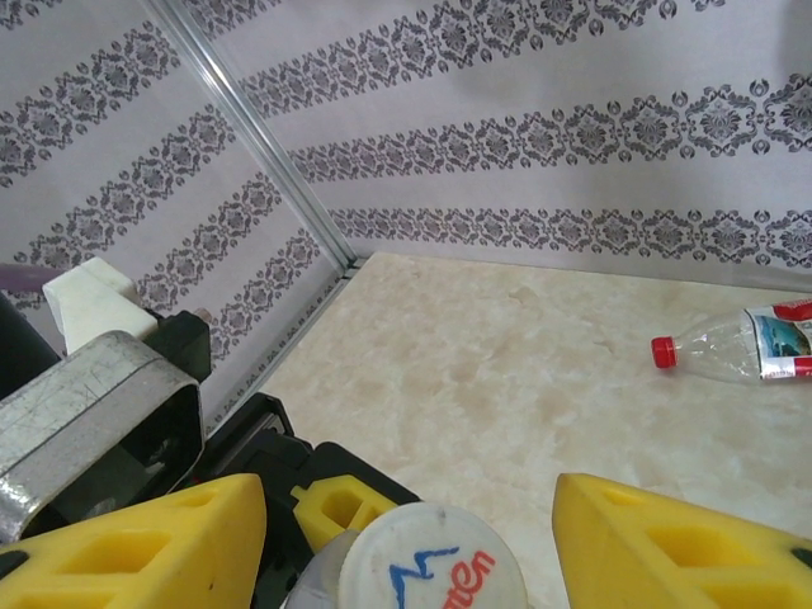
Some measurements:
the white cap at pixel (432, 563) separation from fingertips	12 mm
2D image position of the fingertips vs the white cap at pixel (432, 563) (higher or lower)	higher
